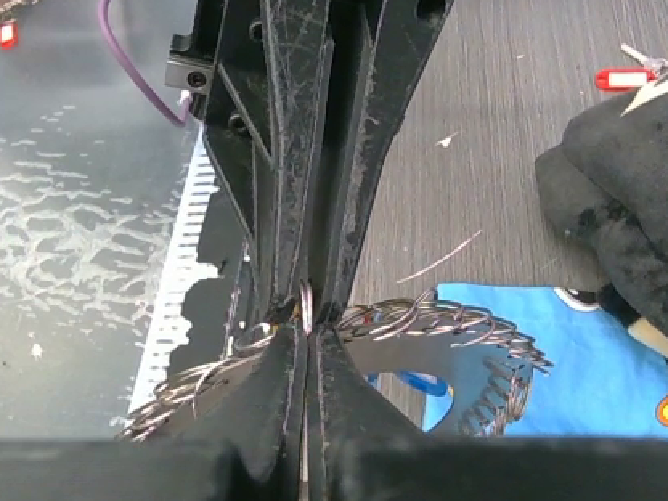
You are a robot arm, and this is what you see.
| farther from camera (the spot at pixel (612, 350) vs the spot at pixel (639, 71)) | spot at pixel (639, 71) |
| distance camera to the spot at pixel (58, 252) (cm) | 55 |
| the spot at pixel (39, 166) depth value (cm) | 61 |
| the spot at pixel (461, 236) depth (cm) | 50 |
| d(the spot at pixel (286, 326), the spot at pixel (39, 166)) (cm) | 56 |
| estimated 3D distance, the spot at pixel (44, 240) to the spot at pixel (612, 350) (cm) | 48 |
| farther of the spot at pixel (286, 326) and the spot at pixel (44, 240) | spot at pixel (44, 240) |
